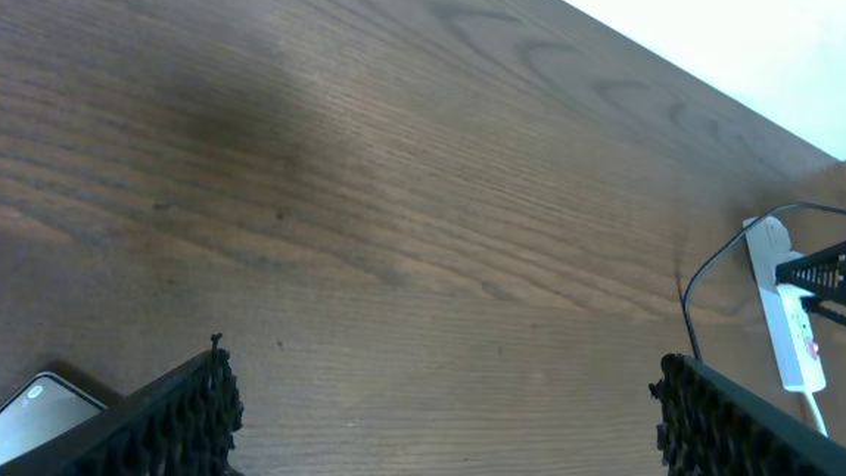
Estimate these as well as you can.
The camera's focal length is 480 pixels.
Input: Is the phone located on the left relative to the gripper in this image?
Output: yes
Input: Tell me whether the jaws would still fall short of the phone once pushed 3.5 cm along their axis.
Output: yes
